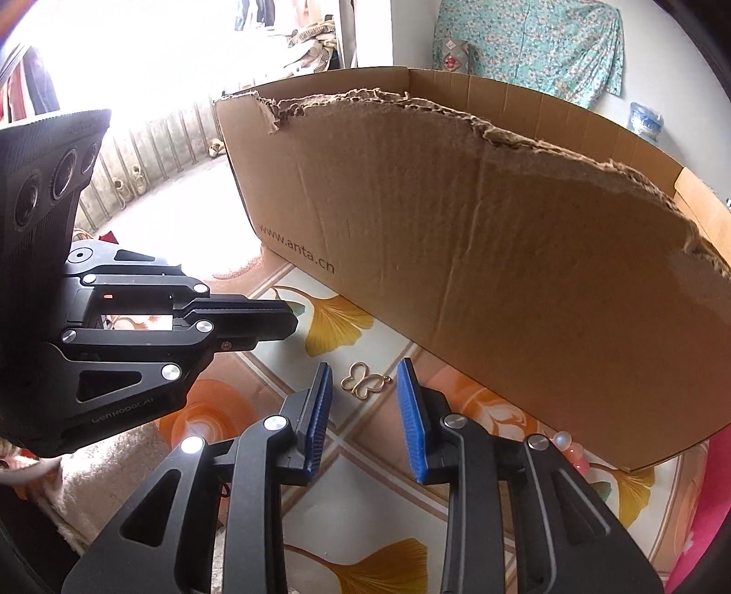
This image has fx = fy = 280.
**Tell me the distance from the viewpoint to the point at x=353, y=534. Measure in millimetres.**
About 84 mm.

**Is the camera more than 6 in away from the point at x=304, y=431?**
No.

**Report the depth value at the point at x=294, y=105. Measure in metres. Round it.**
About 0.08 m.

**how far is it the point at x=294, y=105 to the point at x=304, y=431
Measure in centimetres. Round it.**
About 11 cm.

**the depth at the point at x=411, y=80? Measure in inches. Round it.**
About 9 in.

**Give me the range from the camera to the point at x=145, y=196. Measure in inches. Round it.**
About 62 in.

